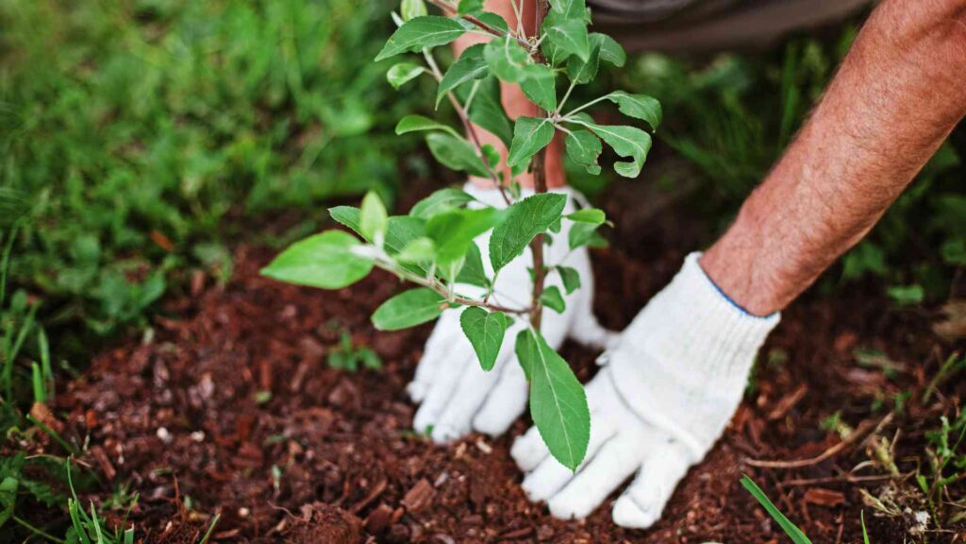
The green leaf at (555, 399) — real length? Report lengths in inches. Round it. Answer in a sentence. Physically, the green leaf at (555, 399) is about 3 inches in length.
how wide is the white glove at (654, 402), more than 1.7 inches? yes
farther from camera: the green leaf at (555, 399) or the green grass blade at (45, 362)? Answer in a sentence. Comparing the green leaf at (555, 399) with the green grass blade at (45, 362), the object at greater depth is the green grass blade.
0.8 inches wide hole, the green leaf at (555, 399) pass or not no
